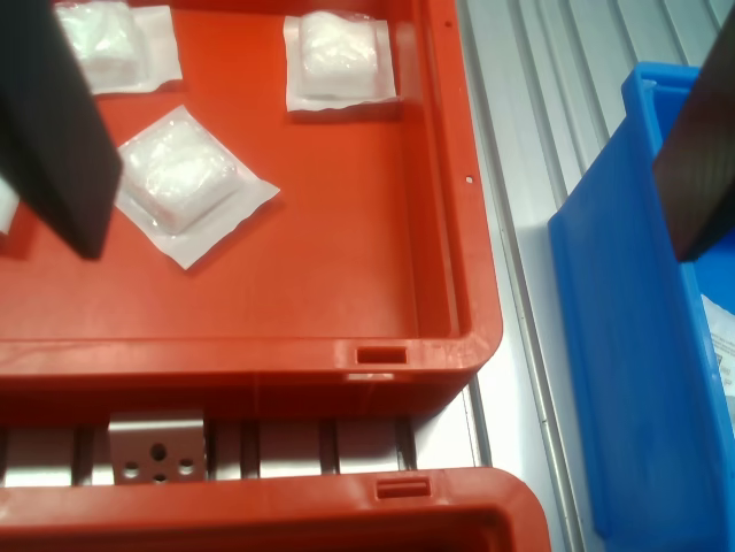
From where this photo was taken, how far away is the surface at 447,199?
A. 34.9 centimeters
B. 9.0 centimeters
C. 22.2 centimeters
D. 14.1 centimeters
A.

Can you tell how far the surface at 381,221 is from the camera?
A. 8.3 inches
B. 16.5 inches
B.

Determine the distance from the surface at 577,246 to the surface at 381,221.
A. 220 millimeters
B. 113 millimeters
B.

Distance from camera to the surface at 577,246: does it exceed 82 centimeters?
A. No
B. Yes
A.

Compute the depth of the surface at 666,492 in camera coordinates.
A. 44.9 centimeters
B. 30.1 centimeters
B.

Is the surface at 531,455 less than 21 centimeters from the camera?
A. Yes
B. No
B.

